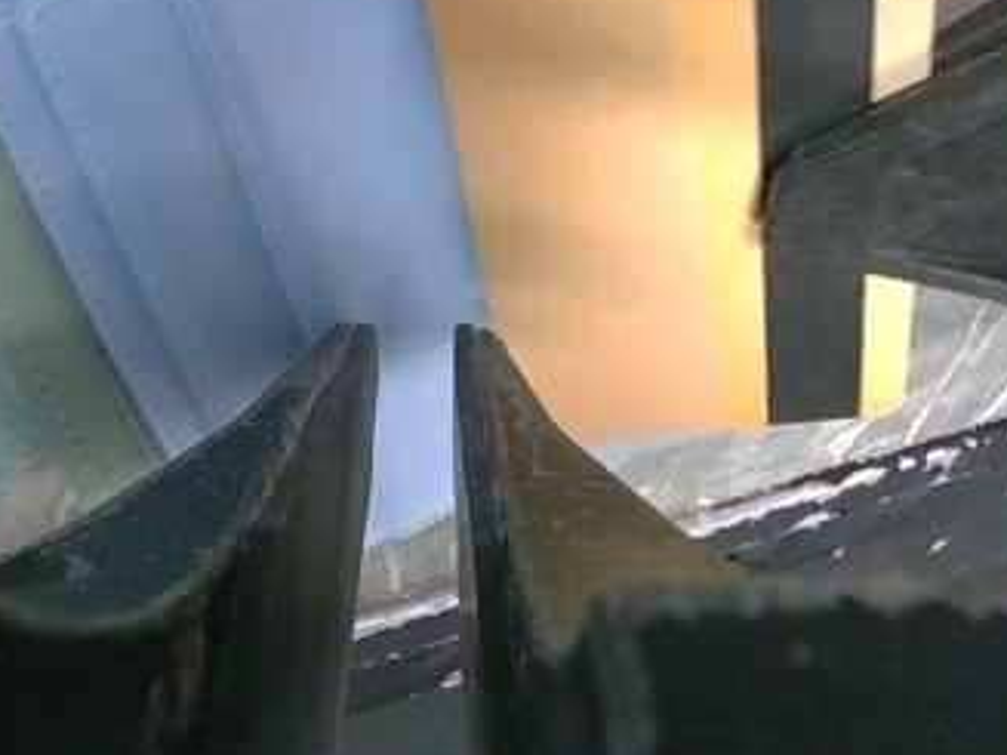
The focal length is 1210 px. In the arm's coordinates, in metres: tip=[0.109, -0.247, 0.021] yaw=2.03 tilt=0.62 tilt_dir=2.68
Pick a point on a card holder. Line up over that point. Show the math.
Card holder: pixel (180, 81)
Going straight down, the gripper lands at: (434, 326)
Gap right in the picture ≈ -0.027 m
Gap up in the picture ≈ 0.039 m
Picture right, in the arm's axes = (cos(yaw), sin(yaw)) = (cos(2.03), sin(2.03)) = (-0.443, 0.896)
Picture up, in the arm's axes = (-sin(yaw), cos(yaw)) = (-0.896, -0.443)
Move = gap right * picture right + gap up * picture up = -0.027 * (-0.443, 0.896) + 0.039 * (-0.896, -0.443) = (-0.023, -0.041) m
Goal = tip + move = (0.109, -0.247) + (-0.023, -0.041) = (0.086, -0.288) m
Distance to move = sqrt((-0.023)^2 + (-0.041)^2) = 0.047 m
Lined up before the move (within 0.02 m)? 0.047 >= 0.02, so no
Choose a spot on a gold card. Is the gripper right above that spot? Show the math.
Gold card: pixel (611, 137)
Going straight down, the gripper lands at: (434, 326)
Gap right in the picture ≈ 0.019 m
Gap up in the picture ≈ 0.026 m
Picture right, in the arm's axes = (cos(yaw), sin(yaw)) = (cos(2.03), sin(2.03)) = (-0.443, 0.896)
Picture up, in the arm's axes = (-sin(yaw), cos(yaw)) = (-0.896, -0.443)
Move = gap right * picture right + gap up * picture up = 0.019 * (-0.443, 0.896) + 0.026 * (-0.896, -0.443) = (-0.032, 0.006) m
Goal = tip + move = (0.109, -0.247) + (-0.032, 0.006) = (0.077, -0.241) m
Distance to move = sqrt((-0.032)^2 + 0.006^2) = 0.033 m
Lined up (within 0.02 m)? 0.033 >= 0.02, so no
